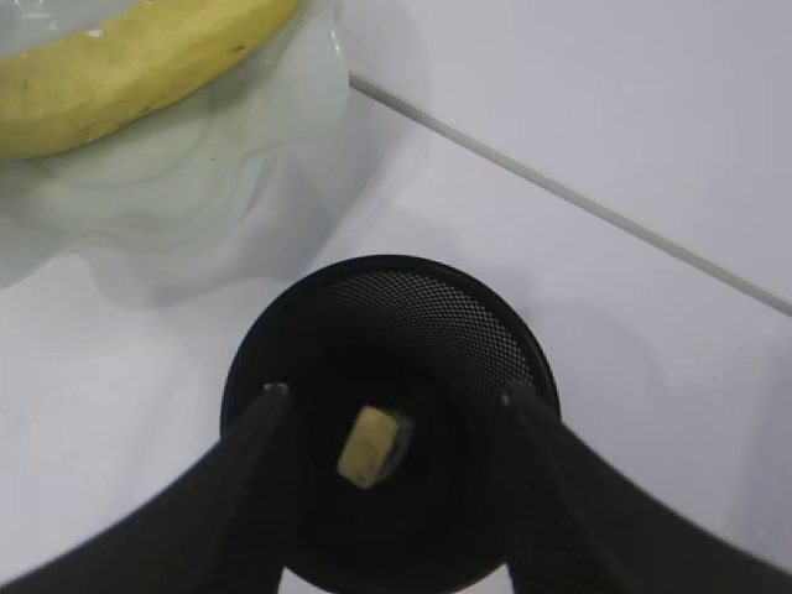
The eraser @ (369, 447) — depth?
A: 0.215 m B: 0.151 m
A
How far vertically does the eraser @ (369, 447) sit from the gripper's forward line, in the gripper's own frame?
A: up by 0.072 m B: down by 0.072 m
B
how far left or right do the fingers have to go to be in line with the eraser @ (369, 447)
Left by 0.007 m
